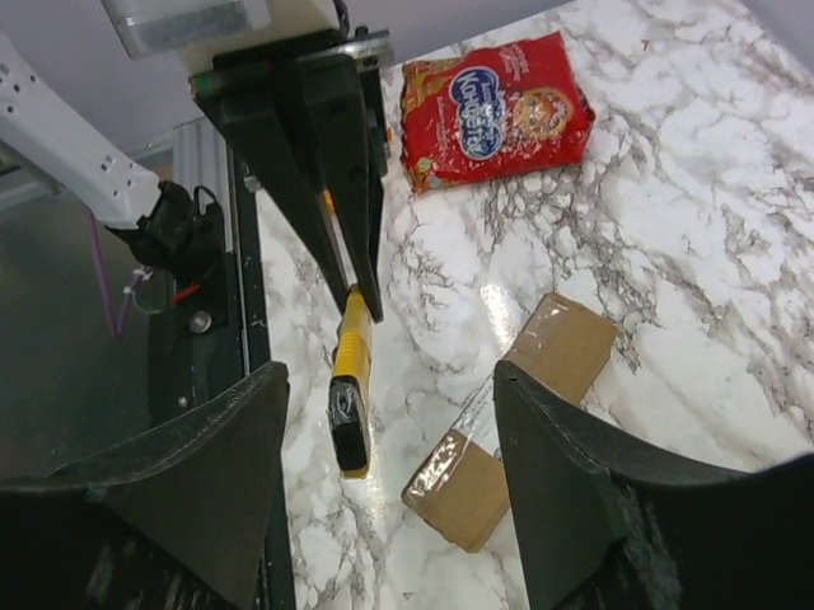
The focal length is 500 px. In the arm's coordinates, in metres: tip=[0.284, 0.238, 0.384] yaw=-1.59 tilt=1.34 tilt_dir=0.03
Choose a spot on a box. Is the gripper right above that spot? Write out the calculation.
Box: pixel (455, 489)
Where the gripper would land: (474, 489)
Offset right in the picture ≈ -0.015 m
Offset up in the picture ≈ 0.000 m
Picture right, in the arm's axes = (cos(yaw), sin(yaw)) = (cos(-1.59), sin(-1.59)) = (-0.019, -1.000)
Picture up, in the arm's axes = (-sin(yaw), cos(yaw)) = (1.000, -0.019)
Move = offset right × picture right + offset up × picture up = -0.015 × (-0.019, -1.000) + 0.000 × (1.000, -0.019) = (0.000, 0.015) m
Goal = tip + move = (0.284, 0.238) + (0.000, 0.015) = (0.284, 0.253) m
Length of the move = √(0.000² + 0.015²) = 0.015 m
Lined up (within 0.02 m)? 0.015 < 0.02, so yes
